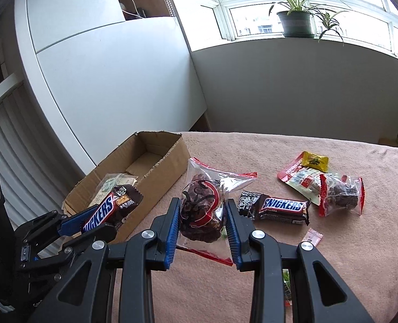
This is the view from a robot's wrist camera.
Depth of the pink sweet located at (x=313, y=236) from the viewer? (Unit: mm) Roughly is fine.
=> 151
How far is the yellow candy located at (x=313, y=159) from where the picture was taken? (Unit: mm) Roughly is fine.
=> 220
Note to self: check how much farther the white cabinet located at (x=118, y=85) is from the camera than pixel (x=264, y=213). (Unit: mm) Roughly is fine.
=> 204
Out of pixel (x=91, y=110) and pixel (x=154, y=62), which one is the farther away?
=> pixel (x=154, y=62)
For this image, determine the depth of pixel (x=212, y=251). (Unit: mm) Roughly is fine.
=> 97
Pixel (x=330, y=196) closer than pixel (x=280, y=115)? Write 1 for yes and 0 for no.
=> 1
